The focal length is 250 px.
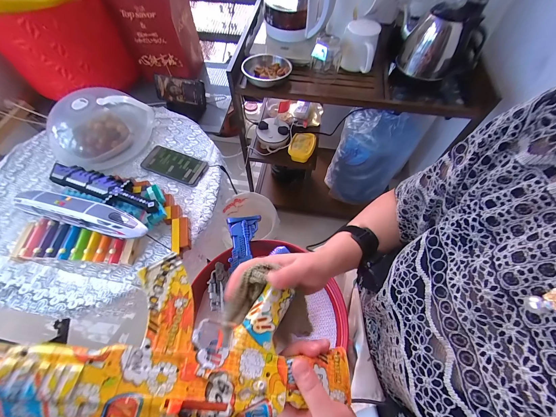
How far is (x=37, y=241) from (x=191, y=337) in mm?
463

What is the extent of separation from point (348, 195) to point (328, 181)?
4.01 inches

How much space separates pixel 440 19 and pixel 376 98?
6.66 inches

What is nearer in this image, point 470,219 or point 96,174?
point 470,219

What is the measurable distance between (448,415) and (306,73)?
66.1 centimetres

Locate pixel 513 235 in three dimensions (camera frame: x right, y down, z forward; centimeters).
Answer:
(18.2, 2.1, 19.3)

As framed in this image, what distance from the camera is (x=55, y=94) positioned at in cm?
70.4

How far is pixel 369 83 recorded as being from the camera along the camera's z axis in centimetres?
58.6

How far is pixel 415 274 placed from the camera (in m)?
0.264

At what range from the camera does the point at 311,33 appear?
0.597m

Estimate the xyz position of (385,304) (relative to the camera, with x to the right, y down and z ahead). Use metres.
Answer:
(0.131, 0.116, 0.302)

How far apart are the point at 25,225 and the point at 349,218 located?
99.6 centimetres

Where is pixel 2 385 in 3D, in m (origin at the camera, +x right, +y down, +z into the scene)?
(-0.177, 0.114, 0.161)

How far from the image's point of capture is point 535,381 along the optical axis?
0.162m

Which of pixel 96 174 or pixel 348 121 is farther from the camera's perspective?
pixel 348 121

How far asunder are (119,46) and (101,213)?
0.550 m

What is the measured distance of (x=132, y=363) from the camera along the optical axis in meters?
0.198

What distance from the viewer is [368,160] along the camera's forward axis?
32.82 inches

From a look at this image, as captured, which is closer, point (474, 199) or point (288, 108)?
point (474, 199)

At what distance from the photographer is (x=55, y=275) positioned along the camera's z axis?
47.0 cm

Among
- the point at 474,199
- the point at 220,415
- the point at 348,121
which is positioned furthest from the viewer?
the point at 348,121

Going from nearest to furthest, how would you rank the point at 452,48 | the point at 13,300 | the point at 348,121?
the point at 13,300 < the point at 452,48 < the point at 348,121

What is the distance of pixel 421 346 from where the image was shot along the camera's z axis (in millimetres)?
243
